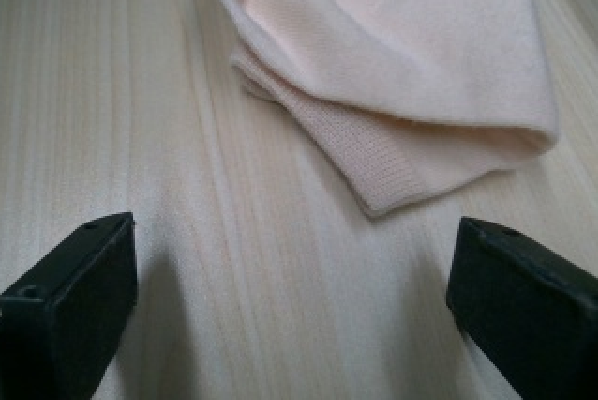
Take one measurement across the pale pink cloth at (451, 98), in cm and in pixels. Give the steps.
True span ≈ 8.1 cm
Edge pixels: (269, 98), (552, 98)
Span in pixels = 552 - 269 = 283 px
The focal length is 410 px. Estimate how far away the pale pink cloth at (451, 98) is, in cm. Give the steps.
Distance from the camera = focal length * true span / span in pixels = 410 * 8.1 / 283 = 11.7 cm
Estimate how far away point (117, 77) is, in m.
0.13
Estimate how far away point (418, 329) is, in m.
0.10
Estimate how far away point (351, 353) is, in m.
0.10
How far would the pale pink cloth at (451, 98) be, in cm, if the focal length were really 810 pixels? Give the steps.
Distance from the camera = focal length * true span / span in pixels = 810 * 8.1 / 283 = 23.2 cm
